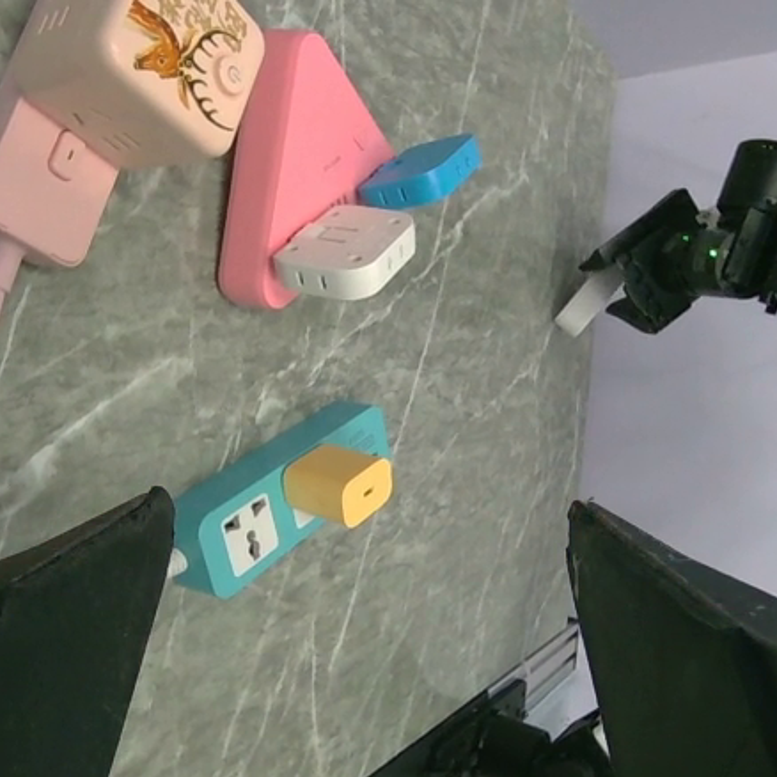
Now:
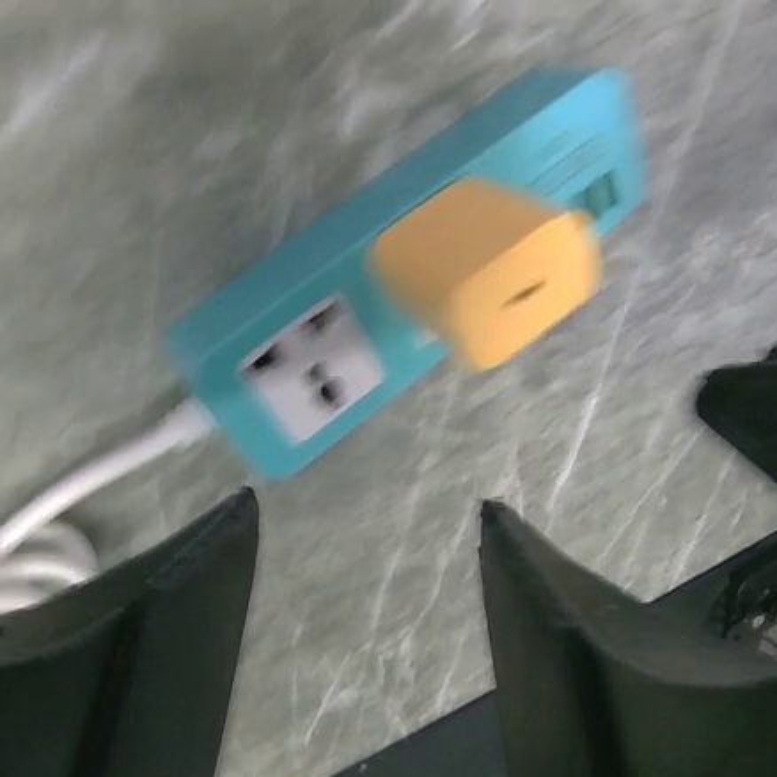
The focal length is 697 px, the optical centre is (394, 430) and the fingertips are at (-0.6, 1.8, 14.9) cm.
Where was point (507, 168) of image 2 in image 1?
[342, 441]
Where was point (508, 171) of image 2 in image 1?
[343, 442]
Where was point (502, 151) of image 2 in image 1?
[339, 434]
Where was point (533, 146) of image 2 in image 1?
[350, 433]
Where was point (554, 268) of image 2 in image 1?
[377, 483]
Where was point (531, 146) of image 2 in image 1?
[349, 433]
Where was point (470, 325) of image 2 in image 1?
[350, 502]
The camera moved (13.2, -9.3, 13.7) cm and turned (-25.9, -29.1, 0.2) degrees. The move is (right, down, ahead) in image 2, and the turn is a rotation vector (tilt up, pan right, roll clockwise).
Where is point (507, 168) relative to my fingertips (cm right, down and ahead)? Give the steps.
In image 1: (342, 441)
Lens distortion: small
Corrected for the turn = (342, 441) rotated by (25.9, 29.1, -0.2) degrees = (739, 79)
Shift in x = 739 - 507 = 232 px
Pixels from centre = 739 - 394 = 345 px
Depth = (focal length × move right - pixels from centre × move ahead) / shift = (697 × 13.2 - 345 × 13.7) / 232 = (9200.4 - 4726.5) / 232 = 4473.9 / 232 = 19.3 cm
Right of the camera = (x - centre x) × depth / focal length = (507 - 394) × 19.3 / 697 = 3.1 cm
Down from the camera = (y - centre y) × depth / focal length = (168 - 430) × 19.3 / 697 = -7.3 cm
Offset = (right, down, depth) - fingertips = (3.1, -7.3, 19.3) - (-0.6, 1.8, 14.9) = (3.7, -9.1, 4.4) cm
Would closing now pinch that exact spot? no
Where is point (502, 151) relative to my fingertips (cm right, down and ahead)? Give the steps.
In image 1: (339, 434)
Lens distortion: small
Corrected for the turn = (339, 434) rotated by (25.9, 29.1, -0.2) degrees = (736, 70)
Shift in x = 736 - 502 = 234 px
Pixels from centre = 736 - 394 = 342 px
Depth = (focal length × move right - pixels from centre × move ahead) / shift = (697 × 13.2 - 342 × 13.7) / 234 = (9200.4 - 4685.4) / 234 = 4515 / 234 = 19.3 cm
Right of the camera = (x - centre x) × depth / focal length = (502 - 394) × 19.3 / 697 = 3.0 cm
Down from the camera = (y - centre y) × depth / focal length = (151 - 430) × 19.3 / 697 = -7.7 cm
Offset = (right, down, depth) - fingertips = (3.0, -7.7, 19.3) - (-0.6, 1.8, 14.9) = (3.6, -9.5, 4.4) cm
Would closing now pinch that exact spot? no
